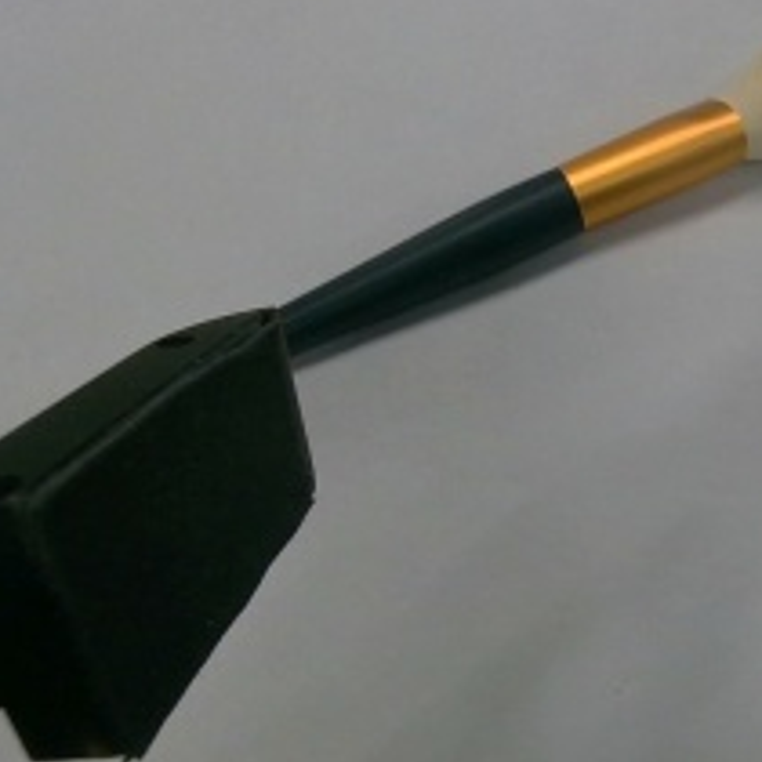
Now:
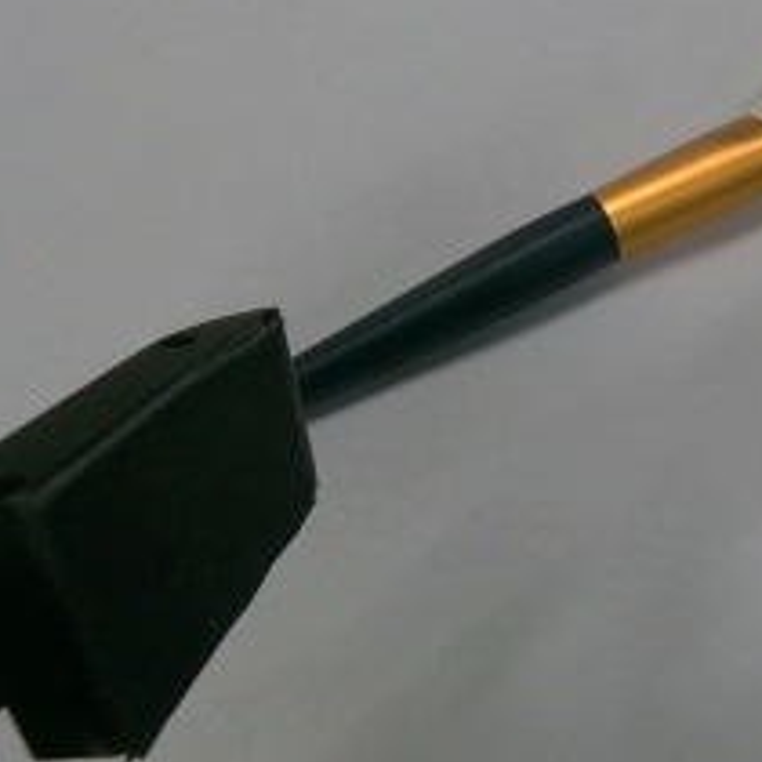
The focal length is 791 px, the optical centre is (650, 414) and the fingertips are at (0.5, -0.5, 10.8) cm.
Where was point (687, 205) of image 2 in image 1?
[646, 178]
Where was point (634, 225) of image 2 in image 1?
[596, 197]
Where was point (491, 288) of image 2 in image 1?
[458, 254]
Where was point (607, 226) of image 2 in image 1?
[571, 197]
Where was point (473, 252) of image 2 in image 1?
[443, 219]
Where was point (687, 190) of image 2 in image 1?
[647, 165]
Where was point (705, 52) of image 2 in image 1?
[675, 44]
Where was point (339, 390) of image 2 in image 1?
[310, 345]
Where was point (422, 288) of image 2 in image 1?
[392, 252]
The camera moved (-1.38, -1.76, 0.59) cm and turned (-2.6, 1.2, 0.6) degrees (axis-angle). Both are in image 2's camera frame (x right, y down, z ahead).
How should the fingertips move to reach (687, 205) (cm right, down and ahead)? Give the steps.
Same point in image 1: (646, 178)
Lens distortion: small
With the camera's turn undone = (646, 178) rotated by (2.6, -1.2, -0.6) degrees = (627, 138)
Parallax in y = 138 - 205 = -67 px
Pixels from centre = 138 - 414 = -276 px
Depth = (focal length · move down - pixels from centre · move ahead) / parallax = (791 · (-1.76) - (-276) · 0.59) / (-67) = (-1392.16 - (-162.84)) / (-67) = -1229.32 / (-67) = 18.3 cm
Right of the camera = (x - centre x) · depth / focal length = (687 - 650) · 18.3 / 791 = 0.9 cm
Down from the camera = (y - centre y) · depth / focal length = (205 - 414) · 18.3 / 791 = -4.8 cm
Offset = (right, down, depth) - fingertips = (0.9, -4.8, 18.3) - (0.5, -0.5, 10.8) = (0.4, -4.3, 7.5) cm
If I closed now, would that point be between the fingertips? no
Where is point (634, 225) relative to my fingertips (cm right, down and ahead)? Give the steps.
Same point in image 1: (596, 197)
Lens distortion: small
With the camera's turn undone = (596, 197) rotated by (2.6, -1.2, -0.6) degrees = (576, 158)
Parallax in y = 158 - 225 = -67 px
Pixels from centre = 158 - 414 = -256 px
Depth = (focal length · move down - pixels from centre · move ahead) / parallax = (791 · (-1.76) - (-256) · 0.59) / (-67) = (-1392.16 - (-151.04)) / (-67) = -1241.12 / (-67) = 18.5 cm
Right of the camera = (x - centre x) · depth / focal length = (634 - 650) · 18.5 / 791 = -0.4 cm
Down from the camera = (y - centre y) · depth / focal length = (225 - 414) · 18.5 / 791 = -4.4 cm
Offset = (right, down, depth) - fingertips = (-0.4, -4.4, 18.5) - (0.5, -0.5, 10.8) = (-0.9, -3.9, 7.7) cm
If I closed now, would that point be between the fingertips? no
